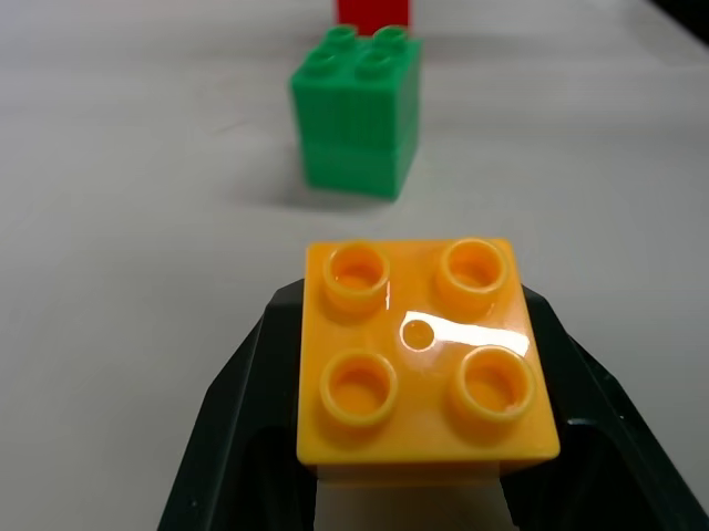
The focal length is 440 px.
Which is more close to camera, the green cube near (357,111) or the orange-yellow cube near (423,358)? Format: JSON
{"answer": "orange-yellow cube"}

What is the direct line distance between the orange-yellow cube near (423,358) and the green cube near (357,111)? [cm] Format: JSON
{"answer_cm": 9.2}

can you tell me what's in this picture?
a black gripper is holding a yellow-orange toy brick above a pale surface, with a blurry green block and part of a red one further back.

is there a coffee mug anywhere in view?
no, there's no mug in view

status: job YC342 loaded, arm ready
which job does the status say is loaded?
YC342

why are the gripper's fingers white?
they're not white, they're black

